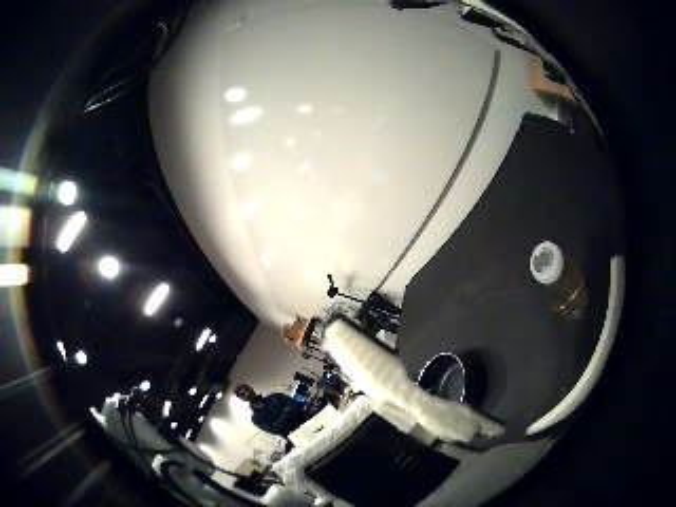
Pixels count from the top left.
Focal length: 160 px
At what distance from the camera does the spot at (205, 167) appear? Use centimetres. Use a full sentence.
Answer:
The spot at (205, 167) appears at a camera distance of 113.3 centimetres.
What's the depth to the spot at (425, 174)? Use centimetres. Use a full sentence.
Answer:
The spot at (425, 174) lies at roughly 59.4 centimetres from the camera.
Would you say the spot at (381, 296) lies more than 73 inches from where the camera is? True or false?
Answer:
False
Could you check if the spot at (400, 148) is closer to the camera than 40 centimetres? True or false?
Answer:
False
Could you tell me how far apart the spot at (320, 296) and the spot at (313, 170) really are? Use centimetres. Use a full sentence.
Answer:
The actual distance between the spot at (320, 296) and the spot at (313, 170) is close to 141.5 centimetres.
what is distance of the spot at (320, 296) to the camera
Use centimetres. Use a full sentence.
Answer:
Looking through the camera, the spot at (320, 296) is about 183.4 centimetres away.
